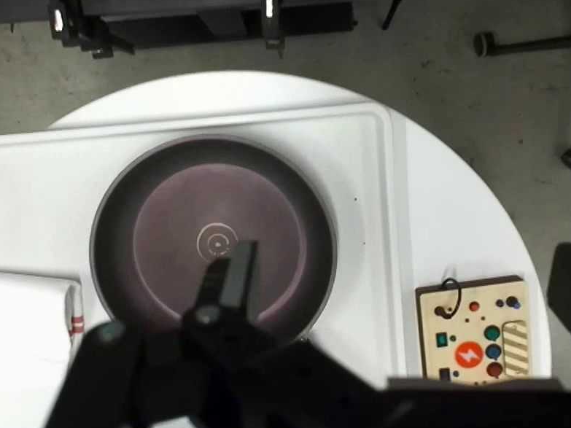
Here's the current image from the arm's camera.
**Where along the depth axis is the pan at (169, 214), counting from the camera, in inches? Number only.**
28.2

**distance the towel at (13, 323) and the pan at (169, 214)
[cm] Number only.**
25.5

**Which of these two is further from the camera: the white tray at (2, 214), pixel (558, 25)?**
pixel (558, 25)

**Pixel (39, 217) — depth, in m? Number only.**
0.725

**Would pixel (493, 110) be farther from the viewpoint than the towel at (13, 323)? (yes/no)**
yes

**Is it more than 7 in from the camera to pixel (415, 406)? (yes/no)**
no

